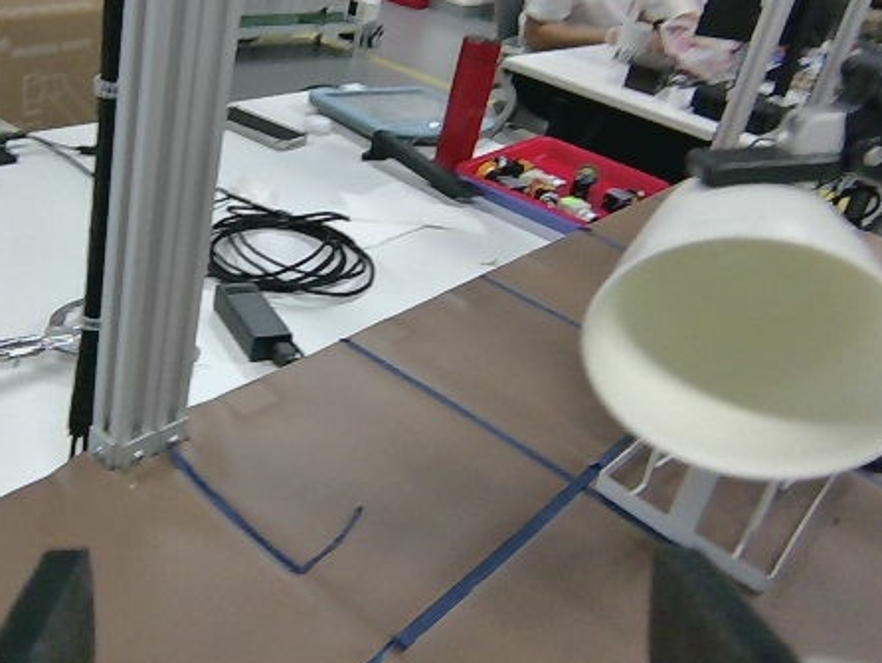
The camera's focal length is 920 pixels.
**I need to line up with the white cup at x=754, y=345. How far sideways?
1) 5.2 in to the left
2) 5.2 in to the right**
2

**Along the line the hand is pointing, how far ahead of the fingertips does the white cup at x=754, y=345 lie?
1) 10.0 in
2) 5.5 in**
2

